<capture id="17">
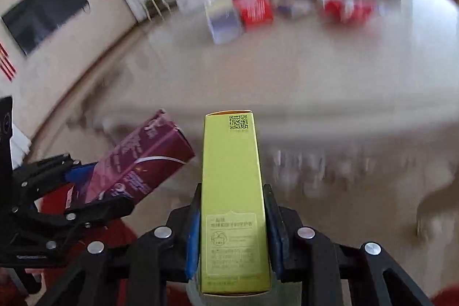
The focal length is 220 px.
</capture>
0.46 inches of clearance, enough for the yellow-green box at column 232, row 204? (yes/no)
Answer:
No
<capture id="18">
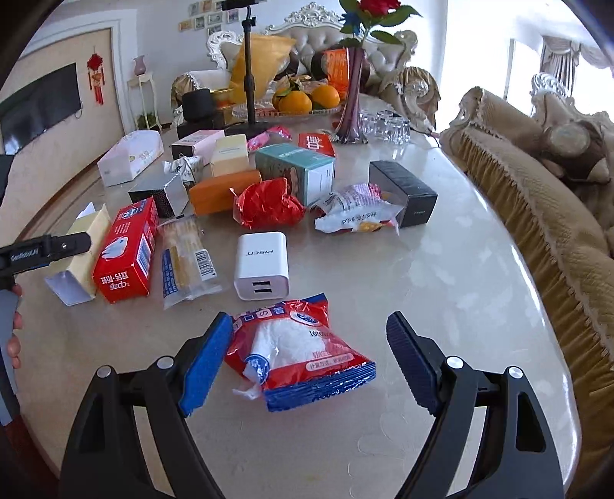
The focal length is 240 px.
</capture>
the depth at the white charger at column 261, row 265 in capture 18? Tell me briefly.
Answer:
5.9 inches, roughly.
